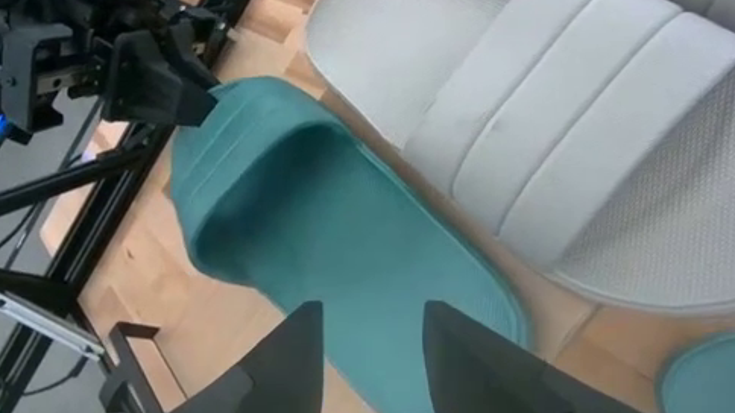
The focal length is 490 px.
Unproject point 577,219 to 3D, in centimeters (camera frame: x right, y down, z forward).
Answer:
(7.2, 0.5, 17.6)

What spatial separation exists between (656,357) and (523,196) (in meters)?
0.198

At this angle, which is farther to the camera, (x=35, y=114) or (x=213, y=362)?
(x=213, y=362)

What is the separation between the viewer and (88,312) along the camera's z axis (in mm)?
639

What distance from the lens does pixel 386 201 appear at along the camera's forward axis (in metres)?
0.229

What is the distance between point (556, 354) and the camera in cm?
20.9

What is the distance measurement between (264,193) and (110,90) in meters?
0.136

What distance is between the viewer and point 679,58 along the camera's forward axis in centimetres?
16.9

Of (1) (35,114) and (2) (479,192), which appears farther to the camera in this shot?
(1) (35,114)

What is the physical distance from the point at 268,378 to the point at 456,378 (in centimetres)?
3.5

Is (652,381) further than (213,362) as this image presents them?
No

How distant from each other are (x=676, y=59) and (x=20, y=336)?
81.2 centimetres

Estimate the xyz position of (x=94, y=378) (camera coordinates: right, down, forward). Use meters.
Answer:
(-0.349, 0.220, 0.600)

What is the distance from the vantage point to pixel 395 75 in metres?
0.255

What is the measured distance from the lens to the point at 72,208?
2.352 ft

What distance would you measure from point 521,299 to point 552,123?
0.080 m

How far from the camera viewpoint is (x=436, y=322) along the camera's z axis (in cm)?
9.6

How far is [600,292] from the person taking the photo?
0.170 m

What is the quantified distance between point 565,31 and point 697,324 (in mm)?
223

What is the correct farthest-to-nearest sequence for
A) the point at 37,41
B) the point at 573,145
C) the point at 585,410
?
the point at 37,41 > the point at 573,145 > the point at 585,410

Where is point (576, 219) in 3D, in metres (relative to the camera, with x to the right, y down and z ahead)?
(0.072, 0.005, 0.177)

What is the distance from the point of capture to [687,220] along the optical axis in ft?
0.583

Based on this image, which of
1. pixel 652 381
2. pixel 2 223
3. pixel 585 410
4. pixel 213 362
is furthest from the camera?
pixel 2 223
